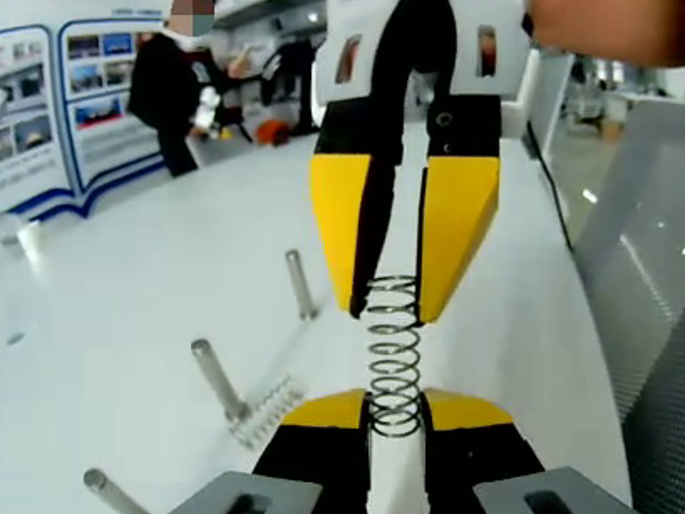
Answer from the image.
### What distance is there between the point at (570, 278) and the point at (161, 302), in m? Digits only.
0.405

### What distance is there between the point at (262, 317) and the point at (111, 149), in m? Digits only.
2.300

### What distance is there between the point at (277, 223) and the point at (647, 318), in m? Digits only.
0.475

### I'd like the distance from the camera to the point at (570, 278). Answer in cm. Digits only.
25.9

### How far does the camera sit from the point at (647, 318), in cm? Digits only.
19.2

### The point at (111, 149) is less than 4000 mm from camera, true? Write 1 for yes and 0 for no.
1

